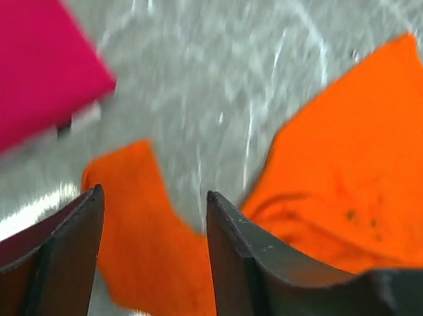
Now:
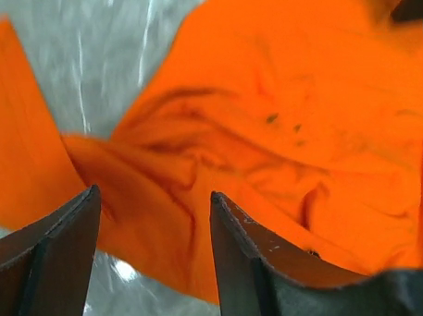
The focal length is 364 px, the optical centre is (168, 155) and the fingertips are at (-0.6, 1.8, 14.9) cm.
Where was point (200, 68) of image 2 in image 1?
[293, 175]
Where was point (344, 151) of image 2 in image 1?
[414, 244]
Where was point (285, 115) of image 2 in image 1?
[361, 210]
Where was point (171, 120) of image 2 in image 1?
[273, 220]
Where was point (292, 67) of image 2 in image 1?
[364, 169]
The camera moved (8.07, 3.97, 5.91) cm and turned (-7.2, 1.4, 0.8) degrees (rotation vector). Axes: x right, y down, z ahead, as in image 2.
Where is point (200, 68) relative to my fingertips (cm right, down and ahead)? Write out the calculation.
Same point in image 1: (293, 175)
Lens distortion: small
With the camera's turn undone = (293, 175) rotated by (7.2, -1.4, -0.8) degrees = (283, 128)
Disparity in x = 283 - 200 = 83 px
Pixels from centre = 283 - 168 = 115 px
Depth = (focal length * move right - pixels from centre * move ahead) / disparity = (364 * 8.07 - 115 * 5.91) / 83 = (2937.48 - 679.65) / 83 = 2257.83 / 83 = 27.2 cm
Right of the camera = (x - centre x) * depth / focal length = (200 - 168) * 27.2 / 364 = 2.4 cm
Down from the camera = (y - centre y) * depth / focal length = (68 - 155) * 27.2 / 364 = -6.5 cm
Offset = (right, down, depth) - fingertips = (2.4, -6.5, 27.2) - (-0.6, 1.8, 14.9) = (3.0, -8.3, 12.3) cm
Between the fingers? no
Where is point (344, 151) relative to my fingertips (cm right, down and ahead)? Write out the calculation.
Same point in image 1: (414, 244)
Lens distortion: small
With the camera's turn undone = (414, 244) rotated by (7.2, -1.4, -0.8) degrees = (397, 192)
Disparity in x = 397 - 344 = 53 px
Pixels from centre = 397 - 168 = 229 px
Depth = (focal length * move right - pixels from centre * move ahead) / disparity = (364 * 8.07 - 229 * 5.91) / 53 = (2937.48 - 1353.39) / 53 = 1584.09 / 53 = 29.9 cm
Right of the camera = (x - centre x) * depth / focal length = (344 - 168) * 29.9 / 364 = 14.5 cm
Down from the camera = (y - centre y) * depth / focal length = (151 - 155) * 29.9 / 364 = -0.3 cm
Offset = (right, down, depth) - fingertips = (14.5, -0.3, 29.9) - (-0.6, 1.8, 14.9) = (15.1, -2.1, 15.0) cm
Between the fingers? no
